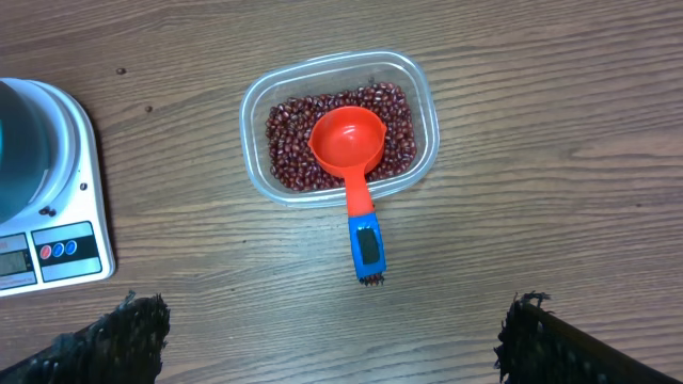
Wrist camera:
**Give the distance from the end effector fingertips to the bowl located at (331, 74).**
0.239 m

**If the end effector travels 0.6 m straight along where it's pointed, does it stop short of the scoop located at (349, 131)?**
no

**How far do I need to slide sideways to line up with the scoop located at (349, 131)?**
right 0.008 m

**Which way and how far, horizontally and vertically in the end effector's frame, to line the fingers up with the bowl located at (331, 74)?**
left 0.008 m; up 0.039 m

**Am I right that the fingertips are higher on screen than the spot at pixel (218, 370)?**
yes

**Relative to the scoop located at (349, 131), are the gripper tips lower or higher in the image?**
lower

